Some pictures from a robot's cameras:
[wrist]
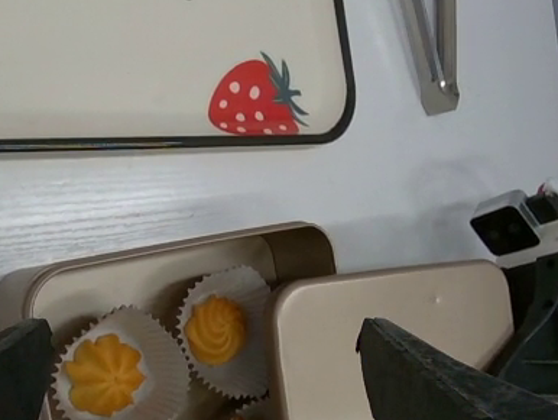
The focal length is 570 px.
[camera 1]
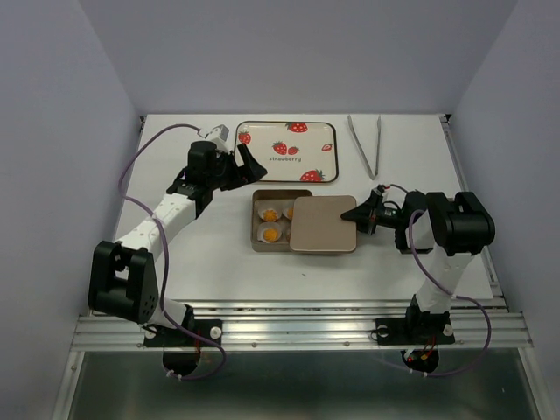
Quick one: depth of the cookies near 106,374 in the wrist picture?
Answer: 0.275m
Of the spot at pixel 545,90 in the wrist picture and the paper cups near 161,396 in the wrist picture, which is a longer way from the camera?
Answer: The spot at pixel 545,90 in the wrist picture
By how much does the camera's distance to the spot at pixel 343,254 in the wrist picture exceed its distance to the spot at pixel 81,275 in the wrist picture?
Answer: 0.142m
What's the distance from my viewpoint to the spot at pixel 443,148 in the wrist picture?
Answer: 0.530m
